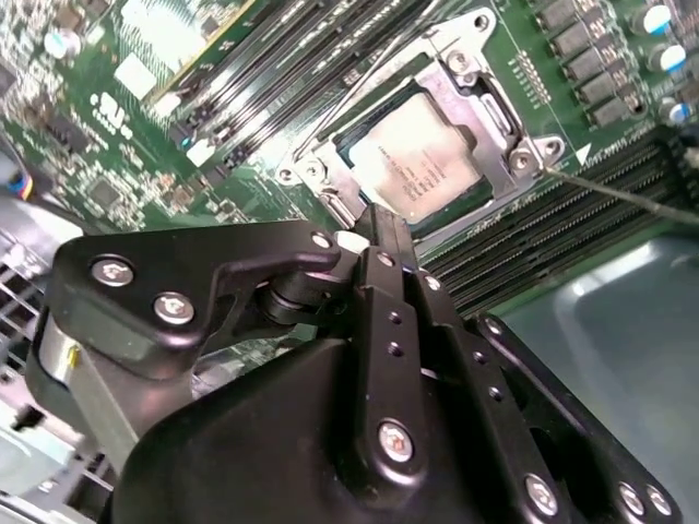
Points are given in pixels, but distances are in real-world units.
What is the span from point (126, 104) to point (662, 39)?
0.673 ft

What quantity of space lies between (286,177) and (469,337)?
0.381 feet

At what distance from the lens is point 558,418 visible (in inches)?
3.92

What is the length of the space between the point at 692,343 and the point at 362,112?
147 millimetres

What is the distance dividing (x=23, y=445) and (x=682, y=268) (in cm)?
27.2

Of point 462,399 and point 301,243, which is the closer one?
point 462,399

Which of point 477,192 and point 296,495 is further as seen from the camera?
point 477,192

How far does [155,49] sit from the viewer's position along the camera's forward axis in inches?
6.54

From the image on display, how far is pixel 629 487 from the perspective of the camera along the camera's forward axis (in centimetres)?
8.4

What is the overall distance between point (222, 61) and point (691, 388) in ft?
0.652

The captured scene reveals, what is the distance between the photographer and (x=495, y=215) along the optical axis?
0.188 m

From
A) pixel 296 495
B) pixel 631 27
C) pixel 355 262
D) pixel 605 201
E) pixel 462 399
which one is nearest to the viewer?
pixel 296 495

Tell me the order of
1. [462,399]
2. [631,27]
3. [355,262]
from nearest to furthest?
[462,399] < [355,262] < [631,27]

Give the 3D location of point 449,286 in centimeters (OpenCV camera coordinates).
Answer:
(4.9, 1.3, 20.8)

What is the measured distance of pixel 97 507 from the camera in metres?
0.208

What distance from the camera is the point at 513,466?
0.070 m

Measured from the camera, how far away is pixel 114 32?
16.4 cm

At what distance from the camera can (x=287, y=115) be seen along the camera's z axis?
17.3cm

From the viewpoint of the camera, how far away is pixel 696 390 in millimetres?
140

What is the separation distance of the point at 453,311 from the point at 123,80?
15.7 centimetres

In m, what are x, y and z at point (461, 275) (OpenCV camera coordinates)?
(0.053, 0.008, 0.204)

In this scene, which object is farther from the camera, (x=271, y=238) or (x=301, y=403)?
(x=271, y=238)

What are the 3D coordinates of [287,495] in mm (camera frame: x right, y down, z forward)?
(-8, 32, 58)
